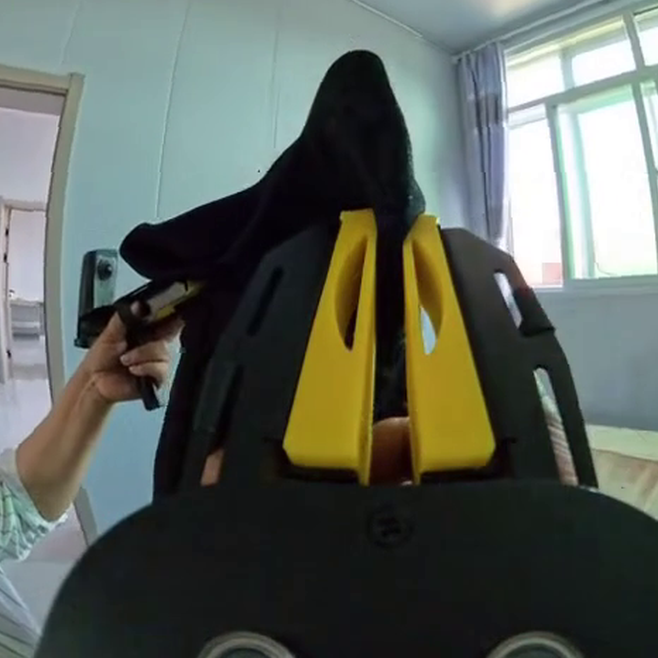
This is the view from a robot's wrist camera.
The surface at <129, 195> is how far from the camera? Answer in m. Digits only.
1.82
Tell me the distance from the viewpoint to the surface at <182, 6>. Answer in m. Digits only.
1.75
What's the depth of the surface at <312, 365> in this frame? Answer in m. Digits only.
0.08
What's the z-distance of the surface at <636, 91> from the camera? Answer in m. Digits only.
1.96
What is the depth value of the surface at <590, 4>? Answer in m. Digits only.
1.95
